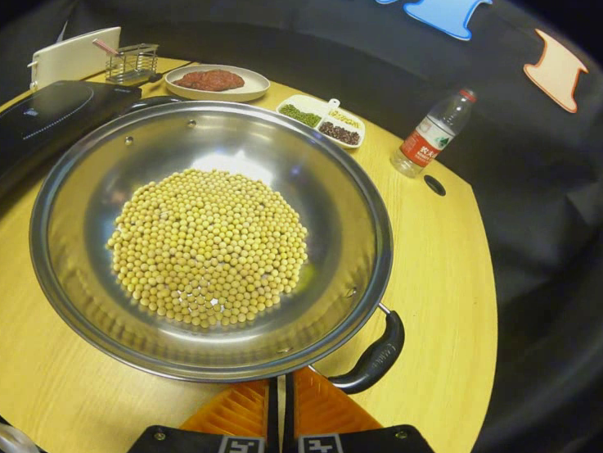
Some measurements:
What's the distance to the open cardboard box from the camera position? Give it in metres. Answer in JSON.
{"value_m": null}
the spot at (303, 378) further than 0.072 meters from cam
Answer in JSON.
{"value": true}
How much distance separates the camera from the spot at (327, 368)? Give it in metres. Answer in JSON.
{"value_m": 0.182}
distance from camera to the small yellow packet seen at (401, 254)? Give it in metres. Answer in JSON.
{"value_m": null}
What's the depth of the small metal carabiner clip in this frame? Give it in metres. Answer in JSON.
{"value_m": null}
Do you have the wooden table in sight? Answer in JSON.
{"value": true}
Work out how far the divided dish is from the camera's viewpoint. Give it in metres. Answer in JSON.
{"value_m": 0.439}
